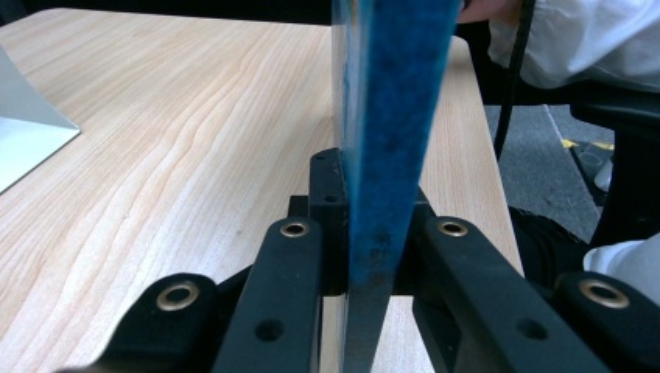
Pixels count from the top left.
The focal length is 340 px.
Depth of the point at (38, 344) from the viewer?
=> 0.155 meters, roughly.
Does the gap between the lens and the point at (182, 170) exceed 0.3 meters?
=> No.
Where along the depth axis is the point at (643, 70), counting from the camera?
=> Depth: 0.297 meters.
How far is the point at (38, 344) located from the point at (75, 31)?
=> ~0.435 meters
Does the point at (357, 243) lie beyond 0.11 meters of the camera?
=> No.
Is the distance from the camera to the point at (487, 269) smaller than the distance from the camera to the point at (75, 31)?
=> Yes.
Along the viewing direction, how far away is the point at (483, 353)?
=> Maybe 0.050 meters.
